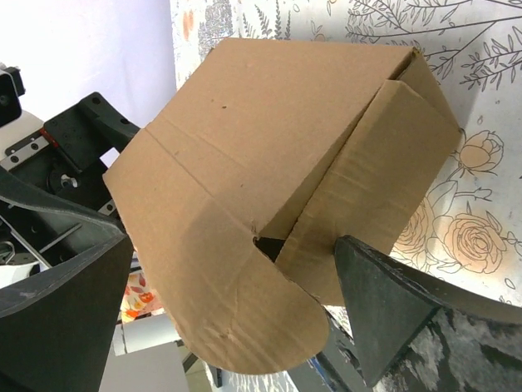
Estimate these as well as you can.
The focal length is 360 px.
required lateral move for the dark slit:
Right
